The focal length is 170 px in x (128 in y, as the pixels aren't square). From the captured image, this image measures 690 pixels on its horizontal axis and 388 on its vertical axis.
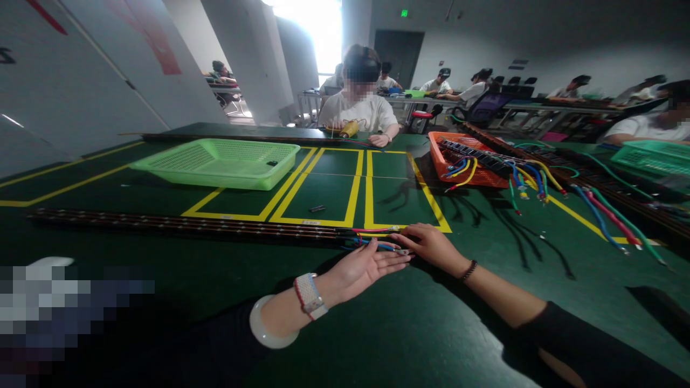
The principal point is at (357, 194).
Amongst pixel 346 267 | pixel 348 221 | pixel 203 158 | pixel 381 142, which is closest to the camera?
pixel 346 267

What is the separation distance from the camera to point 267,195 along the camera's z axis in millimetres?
469

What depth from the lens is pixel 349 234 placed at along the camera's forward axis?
32.1 cm

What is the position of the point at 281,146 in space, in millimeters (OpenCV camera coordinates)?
(-265, -221, 592)

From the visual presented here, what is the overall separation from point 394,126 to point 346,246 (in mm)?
923

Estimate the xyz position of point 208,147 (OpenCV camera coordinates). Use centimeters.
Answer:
(-51.6, -21.2, 58.7)

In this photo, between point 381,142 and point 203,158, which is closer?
point 203,158

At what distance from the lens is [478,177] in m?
0.602

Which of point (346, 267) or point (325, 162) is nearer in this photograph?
point (346, 267)

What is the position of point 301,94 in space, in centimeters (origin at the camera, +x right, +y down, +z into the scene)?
(-78.8, -185.8, 238.3)

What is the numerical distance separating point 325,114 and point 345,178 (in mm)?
764

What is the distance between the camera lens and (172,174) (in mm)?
439

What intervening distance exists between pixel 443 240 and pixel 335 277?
197mm

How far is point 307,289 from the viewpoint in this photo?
0.223 metres

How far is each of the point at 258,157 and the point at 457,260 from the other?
71.7cm

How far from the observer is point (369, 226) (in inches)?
15.23

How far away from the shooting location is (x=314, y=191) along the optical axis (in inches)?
19.44

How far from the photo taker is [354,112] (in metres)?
1.023

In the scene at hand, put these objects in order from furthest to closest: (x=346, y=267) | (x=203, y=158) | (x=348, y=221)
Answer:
(x=203, y=158), (x=348, y=221), (x=346, y=267)

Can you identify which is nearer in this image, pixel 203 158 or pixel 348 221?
pixel 348 221

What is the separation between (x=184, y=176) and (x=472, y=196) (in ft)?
2.641

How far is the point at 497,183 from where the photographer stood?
0.577 metres

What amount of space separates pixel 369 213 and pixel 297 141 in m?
0.582
